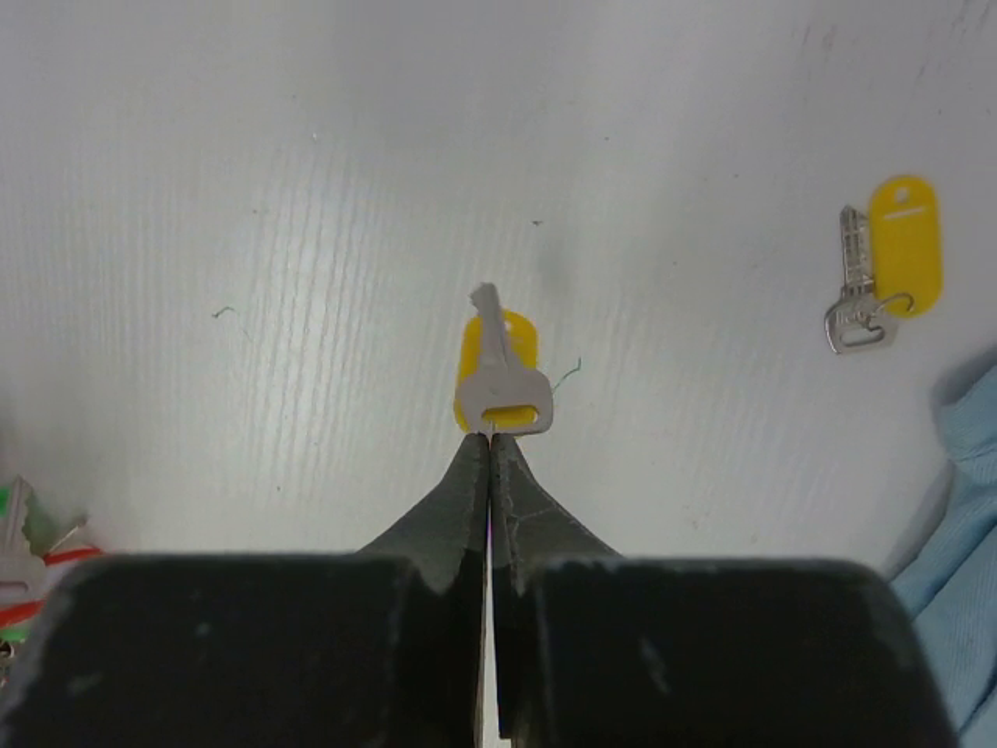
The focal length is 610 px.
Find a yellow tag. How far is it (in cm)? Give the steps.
Location: (905, 229)
Opposite edges: (899, 178), (913, 315)
Apparent span = √((913 - 899)² + (315 - 178)²) = 138 px
True span ≈ 4.8 cm
Distance = focal length × true span / apparent span = 610 × 4.8 / 138 = 21.2 cm
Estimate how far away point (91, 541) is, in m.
0.270
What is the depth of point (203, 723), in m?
0.029
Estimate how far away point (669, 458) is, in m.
0.243
